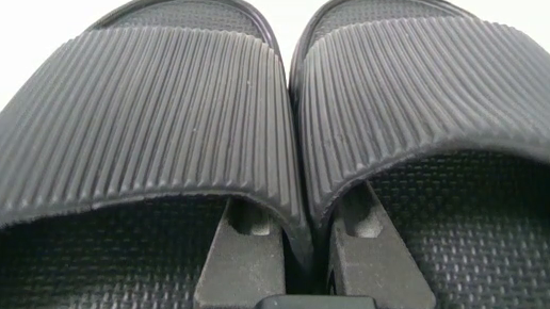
i need the depth for the black slippers located at 187,106
Roughly is fine.
About 3 in.

What's the camera depth reading for the spot at 498,117? Roughly is fine.
About 3 in.

Find the distance between the spot at 459,78 and the camera. Roughly is fine.
About 3 in.

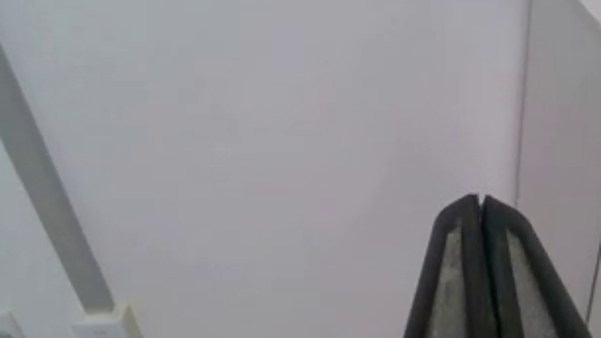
i need the depth for the spot at 313,238
Roughly is fine.
About 37 in.

What's the camera depth reading for the spot at 460,85? Roughly is fine.
About 32 in.

Find the distance between the spot at 507,28 and the camera. Roughly is fine.
About 31 in.

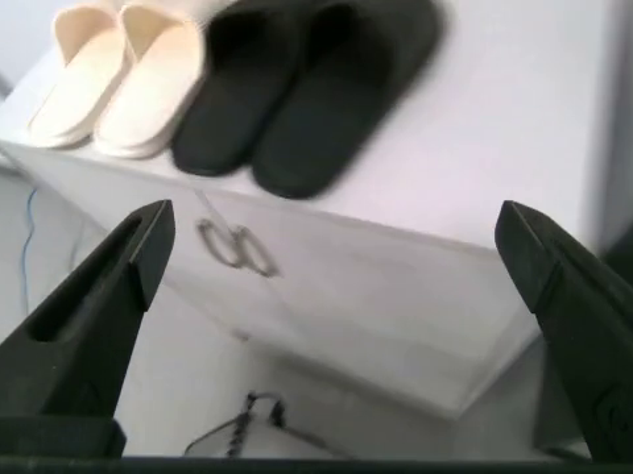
i need the depth for the handles located at 235,248
Roughly is fine.
About 20 in.

What's the camera depth reading for the black slippers located at 305,79? Roughly is fine.
About 14 in.

Find the distance between the spot at 153,329 and the camera. Roughly is fine.
About 46 in.

